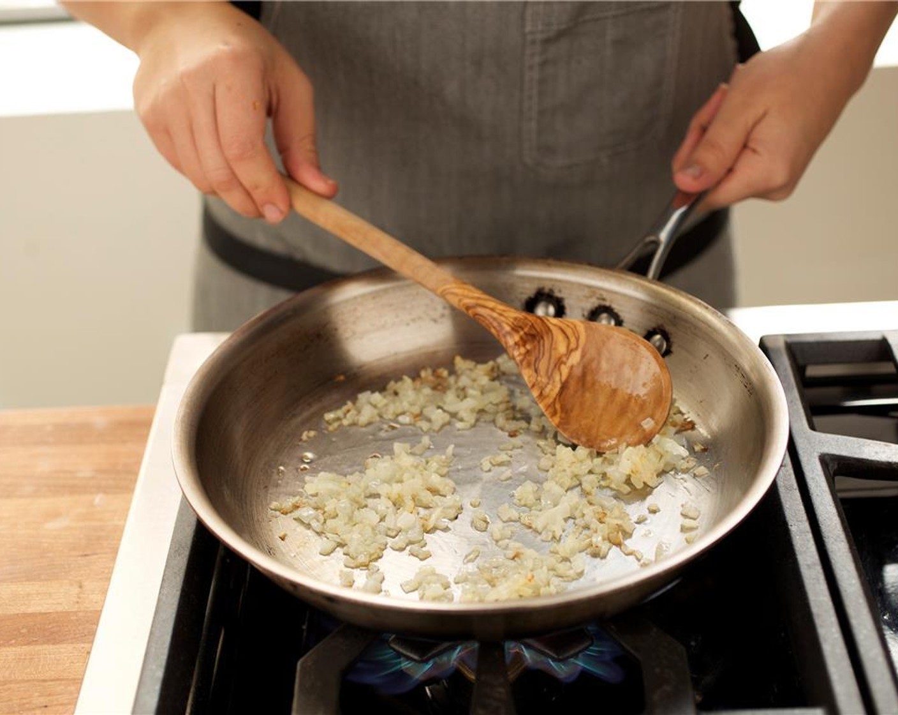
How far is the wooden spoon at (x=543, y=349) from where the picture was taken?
Depth: 66cm.
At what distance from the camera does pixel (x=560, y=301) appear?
71cm.
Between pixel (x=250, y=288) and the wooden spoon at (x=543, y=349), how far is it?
~23cm
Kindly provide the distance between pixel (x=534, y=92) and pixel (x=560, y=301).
~12cm
